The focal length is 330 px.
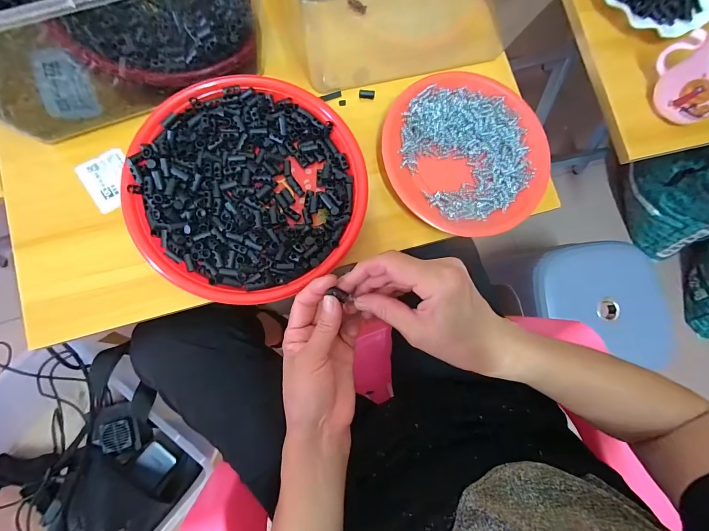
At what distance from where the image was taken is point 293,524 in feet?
0.903

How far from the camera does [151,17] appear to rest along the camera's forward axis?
366 millimetres

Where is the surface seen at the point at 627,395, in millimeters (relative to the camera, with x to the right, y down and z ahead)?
(233, 110, 280)

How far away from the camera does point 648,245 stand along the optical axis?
0.965 meters

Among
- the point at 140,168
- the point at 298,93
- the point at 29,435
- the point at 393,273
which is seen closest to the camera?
the point at 393,273

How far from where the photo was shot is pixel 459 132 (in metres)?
0.389

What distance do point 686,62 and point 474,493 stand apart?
0.543 meters

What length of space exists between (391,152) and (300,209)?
120 millimetres

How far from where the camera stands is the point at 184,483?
1.580ft

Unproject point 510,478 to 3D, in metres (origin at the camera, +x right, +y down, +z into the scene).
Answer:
(0.127, 0.174, 0.268)

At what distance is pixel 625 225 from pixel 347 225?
1.054m

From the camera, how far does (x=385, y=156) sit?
1.204 ft

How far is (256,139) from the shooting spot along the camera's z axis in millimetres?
358

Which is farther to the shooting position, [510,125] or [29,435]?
[29,435]

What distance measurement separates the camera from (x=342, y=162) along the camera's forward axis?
1.198 feet

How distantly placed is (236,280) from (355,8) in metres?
0.363

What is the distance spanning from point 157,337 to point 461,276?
1.139ft

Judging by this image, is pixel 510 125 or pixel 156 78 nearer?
pixel 156 78

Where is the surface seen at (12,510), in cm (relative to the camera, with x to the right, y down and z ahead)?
(-50.9, 36.6, 49.0)

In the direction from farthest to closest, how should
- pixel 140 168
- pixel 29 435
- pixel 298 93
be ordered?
pixel 29 435 → pixel 298 93 → pixel 140 168

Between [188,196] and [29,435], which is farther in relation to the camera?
[29,435]

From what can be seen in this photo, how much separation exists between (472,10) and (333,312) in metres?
0.413

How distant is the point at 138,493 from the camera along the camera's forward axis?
0.494 meters
